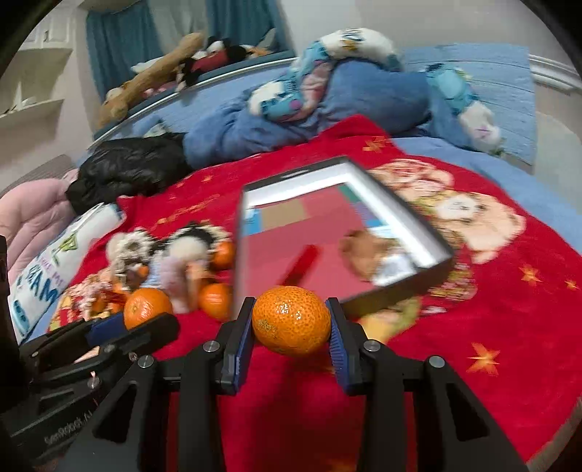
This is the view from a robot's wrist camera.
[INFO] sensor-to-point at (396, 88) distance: 47 cm.
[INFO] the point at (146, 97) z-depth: 94 cm.
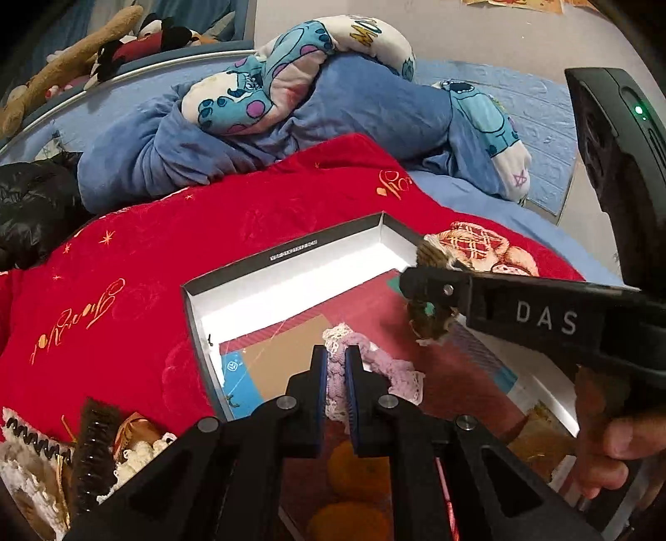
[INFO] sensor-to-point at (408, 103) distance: 40 cm.
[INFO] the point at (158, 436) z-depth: 10 cm.
